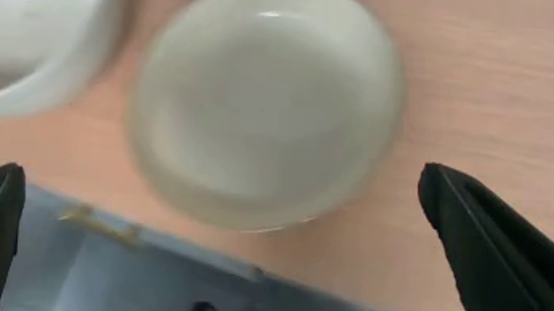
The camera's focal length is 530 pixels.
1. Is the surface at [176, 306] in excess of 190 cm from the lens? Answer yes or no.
No
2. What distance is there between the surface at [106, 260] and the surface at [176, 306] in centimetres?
19.4 cm
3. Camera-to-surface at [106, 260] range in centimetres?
109.5 cm
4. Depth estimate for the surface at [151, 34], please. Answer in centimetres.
33.2 cm
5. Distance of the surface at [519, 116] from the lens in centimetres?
27.3 cm
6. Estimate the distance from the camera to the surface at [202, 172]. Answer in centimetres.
29.4 cm
